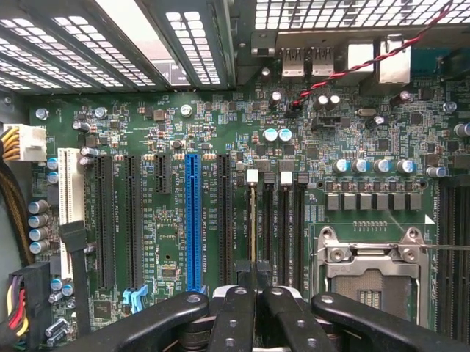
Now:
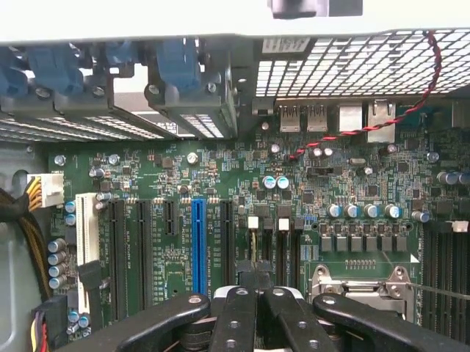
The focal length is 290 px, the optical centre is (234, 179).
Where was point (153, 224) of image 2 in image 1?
[144, 183]
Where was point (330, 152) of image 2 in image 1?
[337, 99]
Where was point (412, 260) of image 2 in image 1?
[426, 221]
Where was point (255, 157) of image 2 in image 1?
[255, 108]
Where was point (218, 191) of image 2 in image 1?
[214, 146]
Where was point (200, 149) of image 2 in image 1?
[195, 100]
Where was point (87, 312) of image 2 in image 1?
[71, 278]
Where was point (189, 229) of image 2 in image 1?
[183, 189]
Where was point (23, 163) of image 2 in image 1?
[1, 115]
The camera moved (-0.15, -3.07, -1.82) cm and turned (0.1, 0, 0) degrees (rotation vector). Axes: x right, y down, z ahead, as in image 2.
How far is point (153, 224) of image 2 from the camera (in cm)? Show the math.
Match in image 1: (144, 183)
Lens distortion: small
With the camera's turn undone = (144, 183) rotated by (-0.1, 0, 0) degrees = (144, 184)
Shift in y = 184 - 224 = -40 px
Pixels from centre = 184 - 179 = 5 px
Depth = (focal length · move down - pixels from centre · move ahead) / shift = (290 · (-3.07) - 5 · (-1.82)) / (-40) = (-890.3 - (-9.1)) / (-40) = -881.2 / (-40) = 22.0 cm
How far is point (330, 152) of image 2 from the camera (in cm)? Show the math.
Match in image 1: (337, 99)
Lens distortion: small
With the camera's turn undone = (337, 99) rotated by (-0.1, 0, 0) degrees = (337, 100)
Shift in y = 100 - 152 = -52 px
Pixels from centre = 100 - 179 = -79 px
Depth = (focal length · move down - pixels from centre · move ahead) / shift = (290 · (-3.07) - (-79) · (-1.82)) / (-52) = (-890.3 - 143.78) / (-52) = -1034.08 / (-52) = 19.9 cm
